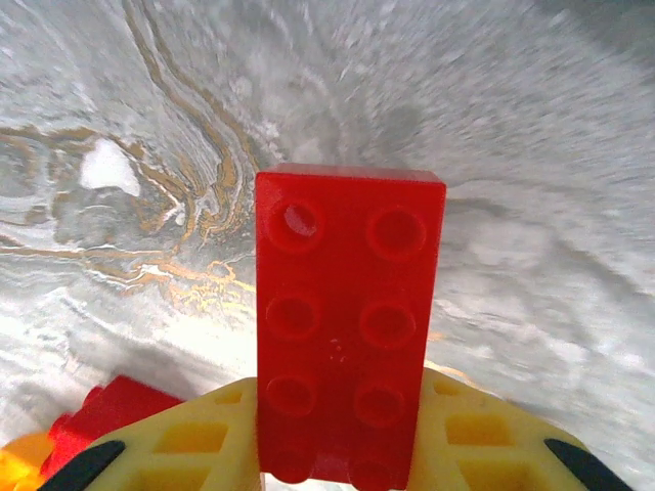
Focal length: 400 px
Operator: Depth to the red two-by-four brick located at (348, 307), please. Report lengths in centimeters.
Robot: 7.1 cm
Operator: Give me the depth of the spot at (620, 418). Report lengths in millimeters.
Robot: 134 mm
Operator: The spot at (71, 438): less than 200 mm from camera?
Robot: Yes
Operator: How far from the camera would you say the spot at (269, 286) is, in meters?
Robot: 0.071 m
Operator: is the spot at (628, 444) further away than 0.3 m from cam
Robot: No
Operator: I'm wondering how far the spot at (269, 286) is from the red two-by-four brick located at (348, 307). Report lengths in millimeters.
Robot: 14 mm
